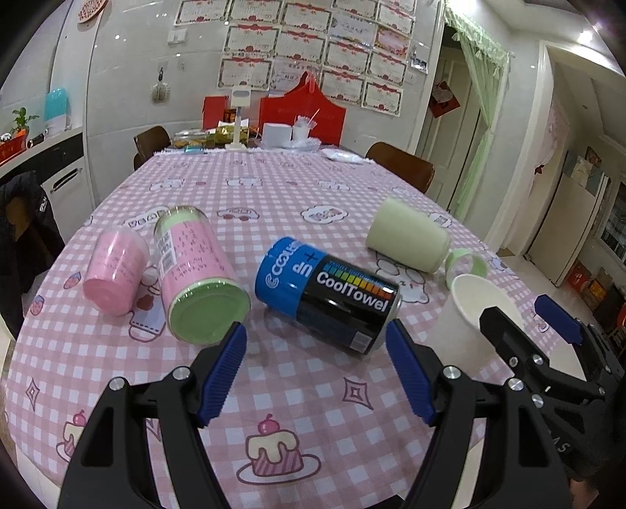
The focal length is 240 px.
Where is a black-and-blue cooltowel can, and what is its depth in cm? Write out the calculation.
Position in the image: (331, 296)
Endpoints: (310, 328), (342, 260)
Size in the image = √((342 - 310)² + (328 - 260)²) = 75 px
Physical size ≈ 6.0 cm
Depth = focal length × physical size / size in the image = 240 × 6.0 / 75 = 19.2 cm
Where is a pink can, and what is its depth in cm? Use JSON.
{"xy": [118, 262], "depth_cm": 16.6}
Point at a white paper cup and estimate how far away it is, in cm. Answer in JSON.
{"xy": [457, 340], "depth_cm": 14.2}
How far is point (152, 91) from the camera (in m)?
0.799
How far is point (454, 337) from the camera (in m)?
0.145
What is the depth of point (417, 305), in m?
0.264
